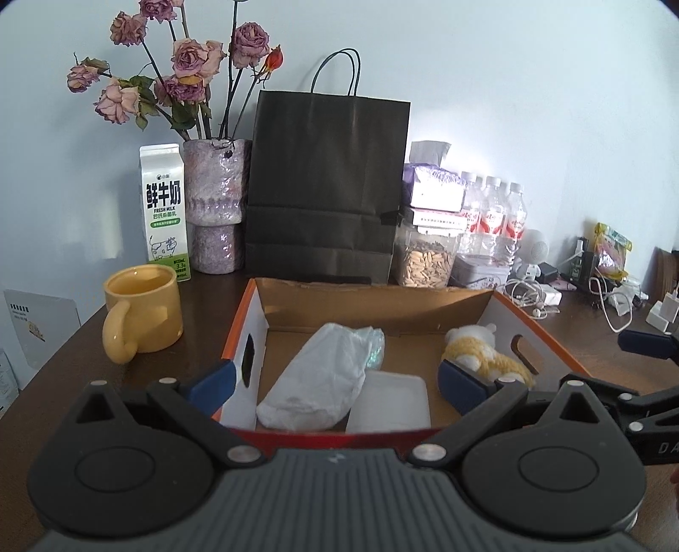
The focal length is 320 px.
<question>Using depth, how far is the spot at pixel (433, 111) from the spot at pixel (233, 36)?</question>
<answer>41.5 centimeters</answer>
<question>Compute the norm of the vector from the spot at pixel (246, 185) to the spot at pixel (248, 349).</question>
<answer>33.5 centimeters</answer>
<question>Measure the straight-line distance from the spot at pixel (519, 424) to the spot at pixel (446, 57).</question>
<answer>69.3 centimeters</answer>
